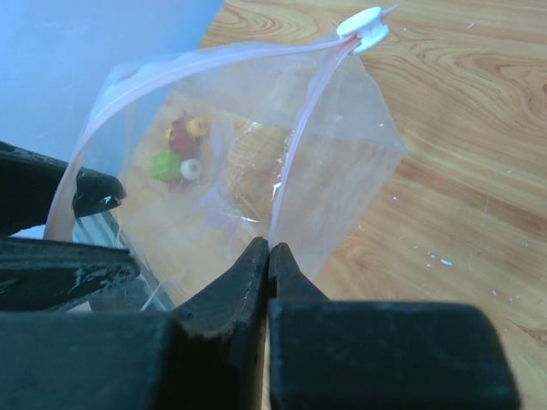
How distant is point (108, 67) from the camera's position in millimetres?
593

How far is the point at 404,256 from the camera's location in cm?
29.8

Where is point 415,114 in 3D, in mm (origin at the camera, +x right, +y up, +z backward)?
(131, 83, -332)

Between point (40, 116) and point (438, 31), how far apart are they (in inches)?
22.18

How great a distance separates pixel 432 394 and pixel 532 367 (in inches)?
10.41

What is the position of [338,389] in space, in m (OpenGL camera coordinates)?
(0.005, -0.015, -0.030)

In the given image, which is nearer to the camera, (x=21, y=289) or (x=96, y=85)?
(x=21, y=289)

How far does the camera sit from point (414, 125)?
13.00 inches

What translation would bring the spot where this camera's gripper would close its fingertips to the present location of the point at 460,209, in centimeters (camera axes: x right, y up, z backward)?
(14.8, 1.3, -13.3)

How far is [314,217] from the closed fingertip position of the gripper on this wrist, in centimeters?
21.3

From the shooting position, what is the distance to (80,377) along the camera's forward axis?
31 millimetres

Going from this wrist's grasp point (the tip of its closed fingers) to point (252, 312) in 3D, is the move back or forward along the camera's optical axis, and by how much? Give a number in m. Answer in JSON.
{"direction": "back", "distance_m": 0.069}

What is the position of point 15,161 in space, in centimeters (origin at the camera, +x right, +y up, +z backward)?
(-9.4, 1.6, -13.6)

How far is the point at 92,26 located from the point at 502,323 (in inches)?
25.07

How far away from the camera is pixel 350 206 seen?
0.344 meters

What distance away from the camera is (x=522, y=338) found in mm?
234

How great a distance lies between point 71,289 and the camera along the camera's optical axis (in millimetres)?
128

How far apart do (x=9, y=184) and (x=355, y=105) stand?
310 mm

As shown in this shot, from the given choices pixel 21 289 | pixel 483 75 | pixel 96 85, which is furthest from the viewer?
pixel 96 85

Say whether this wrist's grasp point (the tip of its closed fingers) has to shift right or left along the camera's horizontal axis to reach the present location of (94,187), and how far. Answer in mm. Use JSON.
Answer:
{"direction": "left", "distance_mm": 74}

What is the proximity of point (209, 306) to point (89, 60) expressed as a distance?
615 millimetres

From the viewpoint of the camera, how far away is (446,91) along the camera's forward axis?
320 millimetres

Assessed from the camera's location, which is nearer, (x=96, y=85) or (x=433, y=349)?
(x=433, y=349)

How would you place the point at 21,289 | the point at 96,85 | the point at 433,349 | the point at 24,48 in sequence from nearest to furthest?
1. the point at 433,349
2. the point at 21,289
3. the point at 24,48
4. the point at 96,85

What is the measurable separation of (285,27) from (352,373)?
0.522 metres

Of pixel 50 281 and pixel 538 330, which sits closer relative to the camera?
pixel 50 281

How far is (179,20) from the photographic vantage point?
62.4 centimetres
